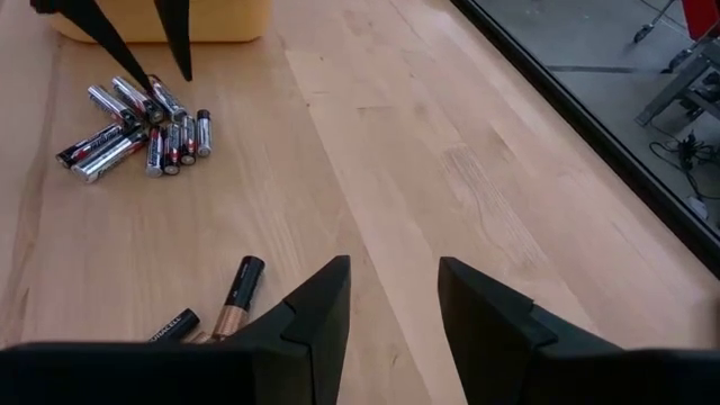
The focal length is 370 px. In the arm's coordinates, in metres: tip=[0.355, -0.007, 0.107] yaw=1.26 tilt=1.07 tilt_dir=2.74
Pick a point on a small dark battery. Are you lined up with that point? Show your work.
Small dark battery: at (178, 327)
Going straight down, the gripper lands at: (345, 377)
Gap right in the picture ≈ -0.087 m
Gap up in the picture ≈ 0.015 m
Picture right, in the arm's axes = (cos(yaw), sin(yaw)) = (cos(1.26), sin(1.26)) = (0.306, 0.952)
Picture up, in the arm's axes = (-sin(yaw), cos(yaw)) = (-0.952, 0.306)
Move = gap right * picture right + gap up * picture up = -0.087 * (0.306, 0.952) + 0.015 * (-0.952, 0.306) = (-0.041, -0.078) m
New position = tip + move = (0.355, -0.007) + (-0.041, -0.078) = (0.314, -0.085) m
Distance to move = sqrt((-0.041)^2 + (-0.078)^2) = 0.088 m
Lined up (within 0.02 m)? 0.088 >= 0.02, so no
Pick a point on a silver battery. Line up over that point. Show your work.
Silver battery: at (108, 102)
Going straight down, the gripper lands at: (345, 377)
Gap right in the picture ≈ -0.183 m
Gap up in the picture ≈ 0.170 m
Picture right, in the arm's axes = (cos(yaw), sin(yaw)) = (cos(1.26), sin(1.26)) = (0.306, 0.952)
Picture up, in the arm's axes = (-sin(yaw), cos(yaw)) = (-0.952, 0.306)
Move = gap right * picture right + gap up * picture up = -0.183 * (0.306, 0.952) + 0.170 * (-0.952, 0.306) = (-0.218, -0.122) m
New position = tip + move = (0.355, -0.007) + (-0.218, -0.122) = (0.137, -0.129) m
Distance to move = sqrt((-0.218)^2 + (-0.122)^2) = 0.250 m
Lined up before the move (within 0.02 m)? 0.250 >= 0.02, so no
